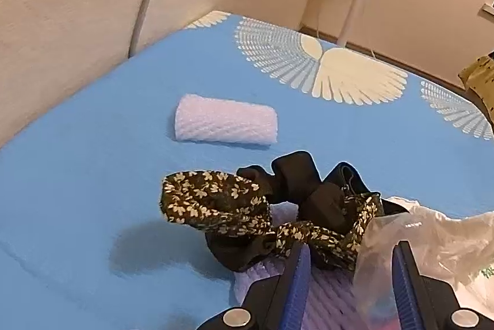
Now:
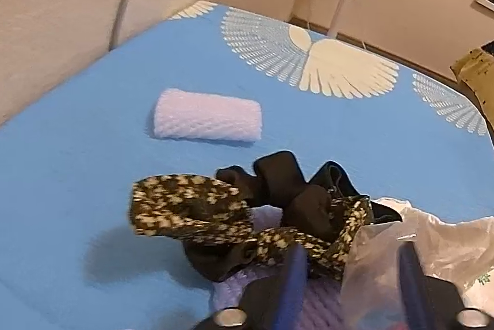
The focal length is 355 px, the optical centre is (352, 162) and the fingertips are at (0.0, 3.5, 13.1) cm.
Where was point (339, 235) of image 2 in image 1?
[352, 227]
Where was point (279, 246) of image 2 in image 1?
[297, 238]
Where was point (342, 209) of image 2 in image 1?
[354, 205]
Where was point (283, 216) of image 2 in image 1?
[299, 212]
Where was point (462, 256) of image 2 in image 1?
[466, 248]
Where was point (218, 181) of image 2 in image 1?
[240, 177]
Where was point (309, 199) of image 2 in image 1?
[324, 196]
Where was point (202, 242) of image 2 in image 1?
[225, 233]
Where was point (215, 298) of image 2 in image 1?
[235, 287]
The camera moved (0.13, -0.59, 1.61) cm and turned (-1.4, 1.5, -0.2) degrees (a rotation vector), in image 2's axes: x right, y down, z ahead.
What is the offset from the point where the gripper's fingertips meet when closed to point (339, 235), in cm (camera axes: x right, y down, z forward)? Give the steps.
In image 1: (352, 227)
Lens distortion: small
Corrected for the turn = (352, 227) rotated by (1.4, -1.5, 0.2) degrees = (343, 218)
Parallax in y = 218 − 235 = -17 px
Pixels from centre = 218 − 162 = 56 px
Depth = (focal length × move down − pixels from centre × move ahead) ÷ parallax = (355 × (-0.59) − 56 × 1.61) ÷ (-17) = (-209.45 − 90.16) ÷ (-17) = -299.61 ÷ (-17) = 17.6 cm
Right of the camera = (x − centre x) × depth ÷ focal length = (339 − 352) × 17.6 ÷ 355 = -0.6 cm
Down from the camera = (y − centre y) × depth ÷ focal length = (235 − 162) × 17.6 ÷ 355 = 3.6 cm
Offset = (right, down, depth) − fingertips = (-0.6, 3.6, 17.6) − (0.0, 3.5, 13.1) = (-0.6, 0.1, 4.5) cm
Between the fingers? no
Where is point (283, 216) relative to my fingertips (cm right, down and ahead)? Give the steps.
In image 1: (299, 212)
Lens distortion: too large to triangulate
Depth ≈ 19.3 cm
Right of the camera ≈ -3.9 cm
Down from the camera ≈ 3.0 cm
Offset = (right, down, depth) − fingertips = (-3.9, 3.0, 19.3) − (0.0, 3.5, 13.1) = (-3.9, -0.5, 6.2) cm
Between the fingers? no
